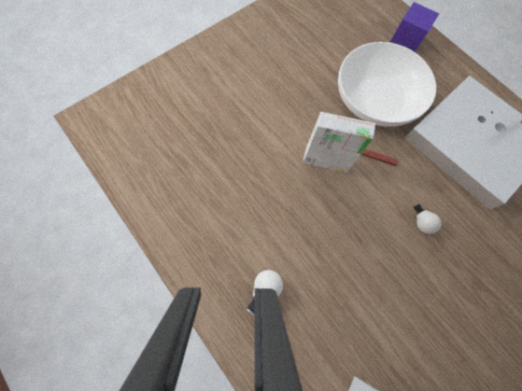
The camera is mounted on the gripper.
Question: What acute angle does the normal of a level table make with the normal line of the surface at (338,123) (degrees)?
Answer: 0°

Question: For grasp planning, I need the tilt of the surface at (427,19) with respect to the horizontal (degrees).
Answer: 0°

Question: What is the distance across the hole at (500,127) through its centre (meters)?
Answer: 0.016 metres

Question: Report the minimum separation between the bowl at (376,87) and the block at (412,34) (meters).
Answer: 0.040 metres

